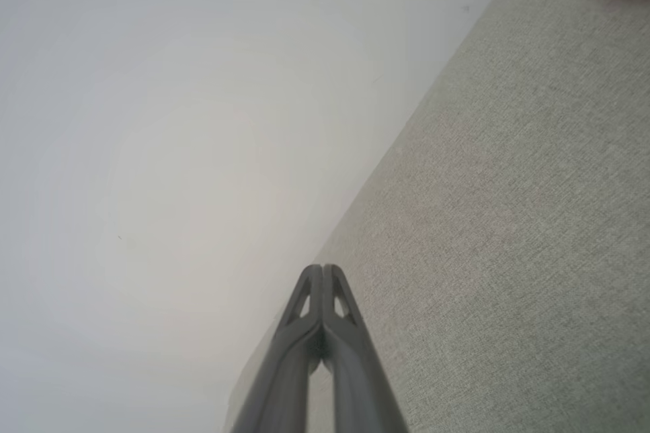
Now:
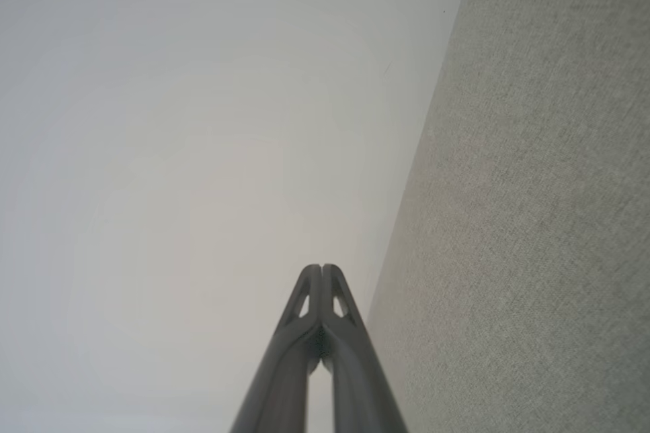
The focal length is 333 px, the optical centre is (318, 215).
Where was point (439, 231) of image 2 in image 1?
[382, 237]
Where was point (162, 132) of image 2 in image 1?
[139, 58]
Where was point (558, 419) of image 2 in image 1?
[442, 406]
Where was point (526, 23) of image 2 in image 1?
[510, 85]
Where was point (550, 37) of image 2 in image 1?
[526, 104]
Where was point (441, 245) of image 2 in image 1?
[382, 249]
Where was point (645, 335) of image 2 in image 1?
[528, 350]
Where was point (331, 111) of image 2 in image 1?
[314, 98]
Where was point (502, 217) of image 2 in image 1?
[443, 237]
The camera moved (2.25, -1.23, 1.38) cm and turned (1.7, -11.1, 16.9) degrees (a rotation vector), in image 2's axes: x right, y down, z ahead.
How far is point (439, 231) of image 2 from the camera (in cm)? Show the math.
In image 1: (382, 237)
Lens distortion: small
Without the rotation = (382, 237) rotated by (-1.7, 11.1, -16.9) degrees = (457, 218)
Parallax in x = 457 - 439 = 18 px
Pixels from centre = 457 - 318 = 139 px
Depth = (focal length * move right - pixels from centre * move ahead) / parallax = (333 * 2.25 - 139 * 1.38) / 18 = (749.25 - 191.82) / 18 = 557.43 / 18 = 31.0 cm
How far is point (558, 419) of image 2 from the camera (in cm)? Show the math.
In image 1: (442, 406)
Lens distortion: too large to triangulate
Estimated depth ~ 15.8 cm
